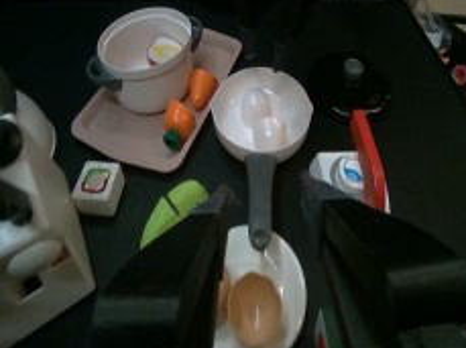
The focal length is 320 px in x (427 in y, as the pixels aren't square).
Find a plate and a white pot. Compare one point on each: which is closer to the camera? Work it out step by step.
Plate: at (279, 263), depth ≈ 30.5 cm
White pot: at (106, 68), depth ≈ 37.9 cm
Depths: 30.5 < 37.9
Closer to the camera: plate
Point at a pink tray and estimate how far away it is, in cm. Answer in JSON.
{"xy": [121, 135], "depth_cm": 40.0}
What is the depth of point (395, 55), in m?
0.511
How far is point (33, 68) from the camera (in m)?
0.476
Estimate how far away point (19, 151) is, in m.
0.215
